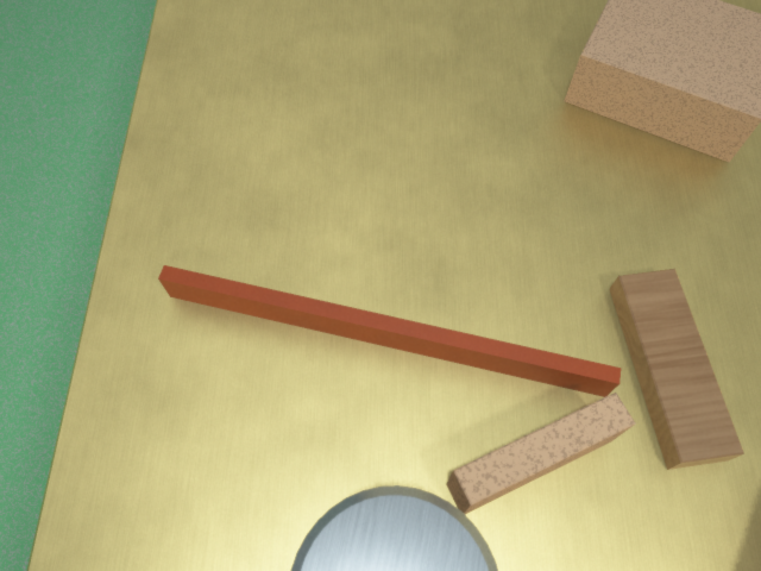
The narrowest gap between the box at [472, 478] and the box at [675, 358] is 2.5 centimeters.
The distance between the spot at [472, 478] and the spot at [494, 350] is 7.3 centimeters.
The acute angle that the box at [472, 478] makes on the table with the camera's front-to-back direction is 65 degrees.
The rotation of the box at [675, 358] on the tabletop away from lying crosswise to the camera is 82 degrees.
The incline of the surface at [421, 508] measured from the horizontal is 0 degrees.
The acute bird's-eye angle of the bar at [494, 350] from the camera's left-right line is 14 degrees.
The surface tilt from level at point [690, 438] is 0 degrees.
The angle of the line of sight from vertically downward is 26 degrees.
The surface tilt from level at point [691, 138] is 90 degrees.
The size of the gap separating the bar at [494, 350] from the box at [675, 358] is 1.7 centimeters.
